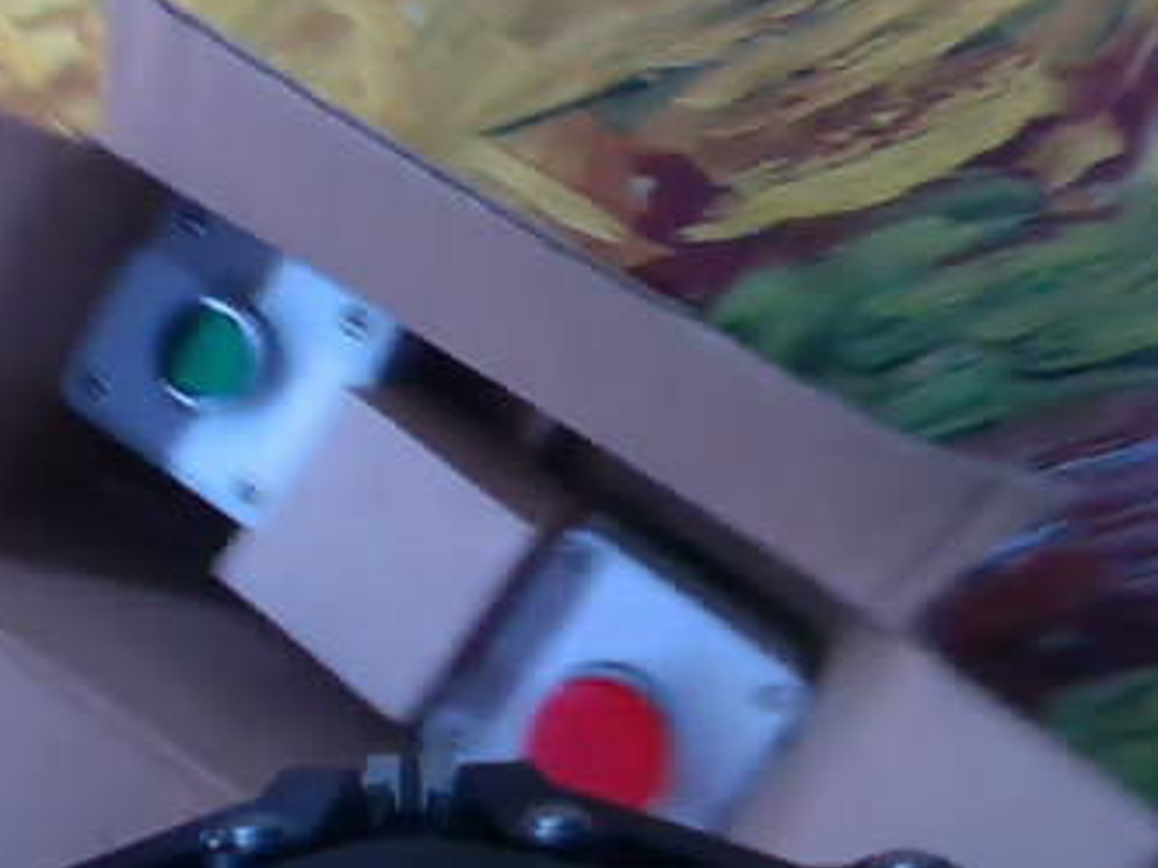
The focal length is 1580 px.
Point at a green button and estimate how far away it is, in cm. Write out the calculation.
Pixel: (218, 348)
Edges: (162, 350), (264, 350)
Apparent size = 264 - 162 = 102 px
True size ≈ 2.7 cm
Distance from the camera = focal length * true size / apparent size = 1580 * 2.7 / 102 = 41.8 cm
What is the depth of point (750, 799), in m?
0.38
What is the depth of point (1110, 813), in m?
0.30
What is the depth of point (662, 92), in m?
0.46
